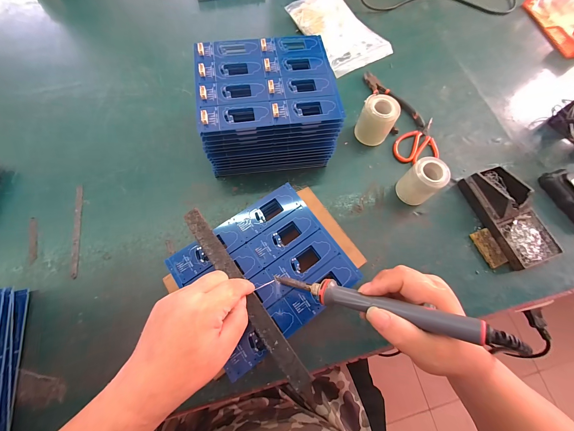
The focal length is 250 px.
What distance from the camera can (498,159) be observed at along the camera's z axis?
0.442m

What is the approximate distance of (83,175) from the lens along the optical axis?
399mm

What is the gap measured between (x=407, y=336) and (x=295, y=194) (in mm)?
213

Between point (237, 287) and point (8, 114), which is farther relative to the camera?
point (8, 114)

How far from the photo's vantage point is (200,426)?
39.6cm

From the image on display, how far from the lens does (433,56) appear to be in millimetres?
542

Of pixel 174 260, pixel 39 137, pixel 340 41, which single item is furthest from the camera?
pixel 340 41

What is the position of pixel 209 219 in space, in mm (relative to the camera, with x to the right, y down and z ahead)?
(-118, 7, 375)

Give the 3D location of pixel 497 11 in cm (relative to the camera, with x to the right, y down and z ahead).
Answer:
(52.0, -50.4, 61.1)

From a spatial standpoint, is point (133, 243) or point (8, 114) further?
point (8, 114)

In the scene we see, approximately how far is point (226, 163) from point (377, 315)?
0.957ft

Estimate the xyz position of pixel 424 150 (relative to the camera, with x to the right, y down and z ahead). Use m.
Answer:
(0.250, -0.117, 0.449)

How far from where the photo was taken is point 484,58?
1.810ft

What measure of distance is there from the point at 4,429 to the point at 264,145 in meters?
0.454

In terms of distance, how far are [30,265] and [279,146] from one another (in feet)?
1.298

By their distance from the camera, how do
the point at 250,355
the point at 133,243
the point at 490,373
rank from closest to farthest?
the point at 490,373 < the point at 250,355 < the point at 133,243

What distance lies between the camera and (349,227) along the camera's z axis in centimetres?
39.1

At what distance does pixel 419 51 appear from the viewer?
548mm

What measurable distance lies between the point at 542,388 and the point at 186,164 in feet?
4.868

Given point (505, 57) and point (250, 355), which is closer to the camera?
point (250, 355)

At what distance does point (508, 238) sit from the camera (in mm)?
381

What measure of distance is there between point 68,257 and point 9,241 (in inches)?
3.74

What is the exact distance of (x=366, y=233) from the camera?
0.390 meters
